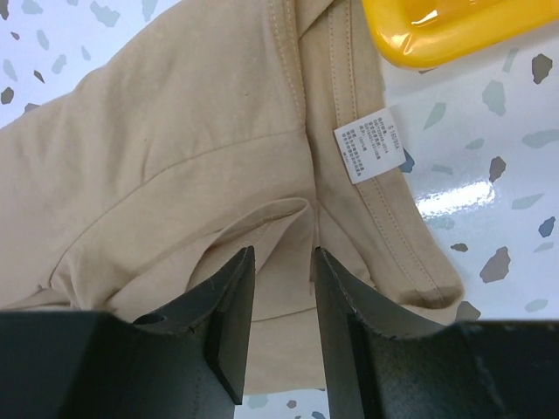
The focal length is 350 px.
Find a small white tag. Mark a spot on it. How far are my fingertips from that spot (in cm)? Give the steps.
Where the fingertips would meet: at (283, 256), depth ≈ 14.9 cm
Small white tag: at (369, 143), depth ≈ 17.7 cm
Forward = object depth - fingertip depth = 17.7 - 14.9 = 2.8 cm
Right of the fingertips ≈ 4.4 cm
Down from the fingertips ≈ -5.5 cm
Total distance = √(forward² + right² + down²) = √(2.8² + 4.4² + (-5.5)²) = 7.6 cm
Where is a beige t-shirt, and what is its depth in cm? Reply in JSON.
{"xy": [190, 152], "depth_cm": 19.6}
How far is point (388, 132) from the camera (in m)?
0.173
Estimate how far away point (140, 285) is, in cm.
22.4
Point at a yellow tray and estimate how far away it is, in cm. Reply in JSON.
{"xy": [417, 34], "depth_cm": 11.1}
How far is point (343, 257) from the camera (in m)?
0.204
